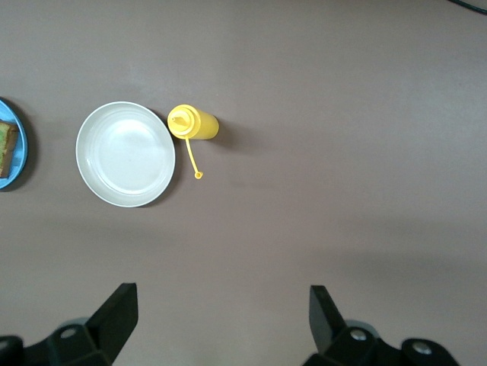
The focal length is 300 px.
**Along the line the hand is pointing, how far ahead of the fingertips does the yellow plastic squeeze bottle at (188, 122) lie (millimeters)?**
259 millimeters

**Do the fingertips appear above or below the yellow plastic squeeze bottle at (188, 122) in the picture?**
below

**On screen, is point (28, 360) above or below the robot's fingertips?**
below

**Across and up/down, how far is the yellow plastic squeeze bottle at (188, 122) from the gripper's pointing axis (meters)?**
0.07 meters left, 0.12 meters up

